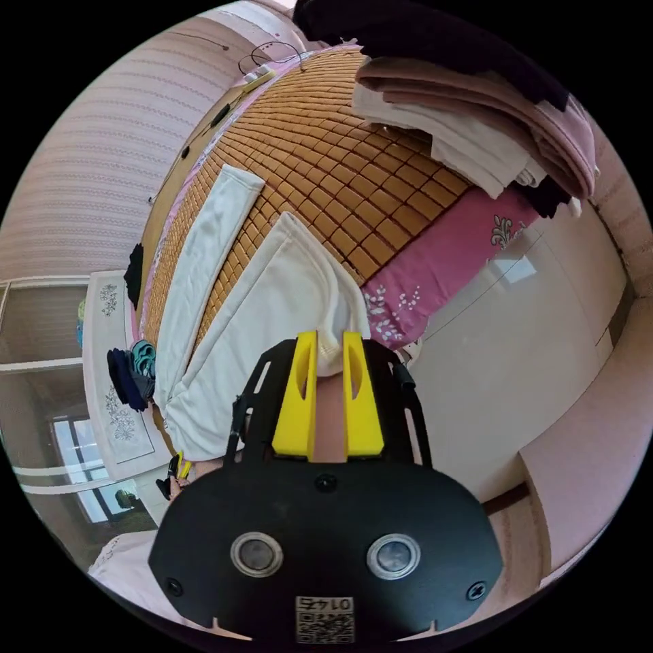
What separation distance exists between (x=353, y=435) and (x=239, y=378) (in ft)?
1.110

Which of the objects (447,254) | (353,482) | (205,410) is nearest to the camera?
(353,482)

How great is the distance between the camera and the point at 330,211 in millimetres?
240

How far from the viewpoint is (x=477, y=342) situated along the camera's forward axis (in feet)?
1.914

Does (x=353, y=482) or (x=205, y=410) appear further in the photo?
(x=205, y=410)

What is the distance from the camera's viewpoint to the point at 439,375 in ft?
2.172

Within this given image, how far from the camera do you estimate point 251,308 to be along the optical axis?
0.312m

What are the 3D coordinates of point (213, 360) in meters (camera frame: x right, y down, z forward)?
(-0.264, 0.064, 0.394)

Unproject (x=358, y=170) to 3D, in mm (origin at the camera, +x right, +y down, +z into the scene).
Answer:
(44, -229, 211)

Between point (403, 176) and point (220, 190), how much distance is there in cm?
46.3

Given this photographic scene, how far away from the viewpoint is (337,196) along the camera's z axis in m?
0.232

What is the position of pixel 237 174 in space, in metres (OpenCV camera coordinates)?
(-0.215, -0.378, 0.334)

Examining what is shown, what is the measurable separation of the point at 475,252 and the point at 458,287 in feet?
0.164

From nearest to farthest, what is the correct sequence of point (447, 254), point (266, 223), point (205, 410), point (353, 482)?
point (353, 482)
point (447, 254)
point (266, 223)
point (205, 410)

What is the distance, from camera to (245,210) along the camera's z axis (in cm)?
32.5

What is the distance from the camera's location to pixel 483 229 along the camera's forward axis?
163 mm

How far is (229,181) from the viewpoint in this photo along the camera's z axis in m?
0.356

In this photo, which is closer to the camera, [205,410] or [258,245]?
[258,245]

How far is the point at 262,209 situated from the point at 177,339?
475mm

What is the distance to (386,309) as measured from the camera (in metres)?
0.229

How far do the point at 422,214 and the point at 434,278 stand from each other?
7.7 centimetres

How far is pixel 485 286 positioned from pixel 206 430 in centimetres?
104.0

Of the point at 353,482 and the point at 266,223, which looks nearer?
the point at 353,482
